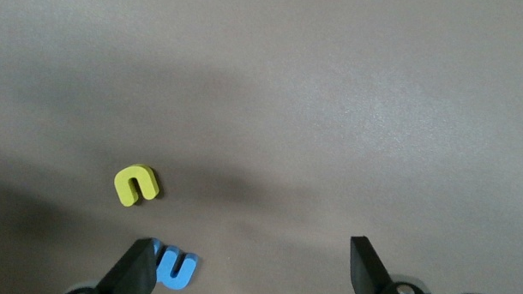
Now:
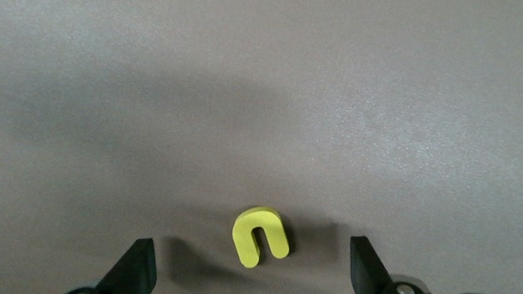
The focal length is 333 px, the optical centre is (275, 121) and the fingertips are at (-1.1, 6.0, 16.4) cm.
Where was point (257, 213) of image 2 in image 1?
[133, 167]
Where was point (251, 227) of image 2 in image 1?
[128, 177]
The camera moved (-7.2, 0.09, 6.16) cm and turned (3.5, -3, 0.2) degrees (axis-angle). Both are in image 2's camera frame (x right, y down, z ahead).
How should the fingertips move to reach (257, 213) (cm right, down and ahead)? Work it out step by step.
Same point in image 1: (133, 167)
Lens distortion: small
Without the rotation = (133, 167) rotated by (-3.5, 3, -0.2) degrees = (152, 187)
Parallax in x = 152 − 257 = -105 px
Pixels from centre = 152 − 275 = -123 px
Depth = (focal length × move right − pixels from centre × move ahead) / parallax = (333 × (-7.2) − (-123) × 6.16) / (-105) = (-2397.6 − (-757.68)) / (-105) = -1639.92 / (-105) = 15.6 cm
Right of the camera = (x − centre x) × depth / focal length = (257 − 275) × 15.6 / 333 = -0.8 cm
Down from the camera = (y − centre y) × depth / focal length = (213 − 121) × 15.6 / 333 = 4.3 cm
Offset = (right, down, depth) − fingertips = (-0.8, 4.3, 15.6) − (-1.1, 6.0, 16.4) = (0.3, -1.7, -0.8) cm
Between the fingers? maybe
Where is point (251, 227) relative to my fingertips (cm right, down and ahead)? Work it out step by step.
Same point in image 1: (128, 177)
Lens distortion: small
Without the rotation = (128, 177) rotated by (-3.5, 3, -0.2) degrees = (147, 197)
Parallax in x = 147 − 251 = -104 px
Pixels from centre = 147 − 275 = -128 px
Depth = (focal length × move right − pixels from centre × move ahead) / parallax = (333 × (-7.2) − (-128) × 6.16) / (-104) = (-2397.6 − (-788.48)) / (-104) = -1609.12 / (-104) = 15.5 cm
Right of the camera = (x − centre x) × depth / focal length = (251 − 275) × 15.5 / 333 = -1.1 cm
Down from the camera = (y − centre y) × depth / focal length = (227 − 121) × 15.5 / 333 = 4.9 cm
Offset = (right, down, depth) − fingertips = (-1.1, 4.9, 15.5) − (-1.1, 6.0, 16.4) = (0.0, -1.1, -0.9) cm
Between the fingers? maybe
